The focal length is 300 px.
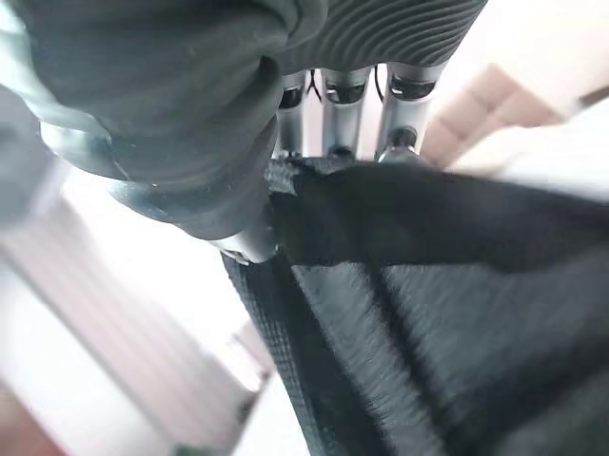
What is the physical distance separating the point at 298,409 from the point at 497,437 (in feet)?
0.199

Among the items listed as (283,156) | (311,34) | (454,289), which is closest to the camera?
(311,34)

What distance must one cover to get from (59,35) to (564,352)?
0.132 m

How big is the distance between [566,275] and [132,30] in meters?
0.117

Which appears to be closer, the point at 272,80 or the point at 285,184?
the point at 272,80

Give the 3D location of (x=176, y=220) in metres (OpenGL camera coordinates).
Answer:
(-0.028, 0.005, -0.074)

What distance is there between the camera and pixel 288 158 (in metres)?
0.129

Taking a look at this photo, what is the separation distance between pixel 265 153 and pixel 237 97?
0.059 feet

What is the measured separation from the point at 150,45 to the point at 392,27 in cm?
6.3

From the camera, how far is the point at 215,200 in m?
0.072

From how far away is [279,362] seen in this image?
10.5 cm

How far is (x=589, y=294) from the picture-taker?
83 mm

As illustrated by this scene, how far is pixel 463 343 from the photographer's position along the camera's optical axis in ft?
0.303

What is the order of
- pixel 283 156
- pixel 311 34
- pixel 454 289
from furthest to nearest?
pixel 283 156, pixel 454 289, pixel 311 34

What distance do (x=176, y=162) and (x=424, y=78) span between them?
9.2cm

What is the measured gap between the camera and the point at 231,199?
0.075 m

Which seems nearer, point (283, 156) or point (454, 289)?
point (454, 289)

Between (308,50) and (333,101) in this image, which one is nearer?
(308,50)

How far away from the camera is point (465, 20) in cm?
7.8

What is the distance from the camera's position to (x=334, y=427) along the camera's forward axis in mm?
101

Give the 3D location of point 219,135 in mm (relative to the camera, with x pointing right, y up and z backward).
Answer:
(-14, 22, -61)

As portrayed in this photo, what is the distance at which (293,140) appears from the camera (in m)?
0.129

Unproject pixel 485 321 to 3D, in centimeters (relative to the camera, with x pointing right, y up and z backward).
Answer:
(5.9, -2.4, -9.1)
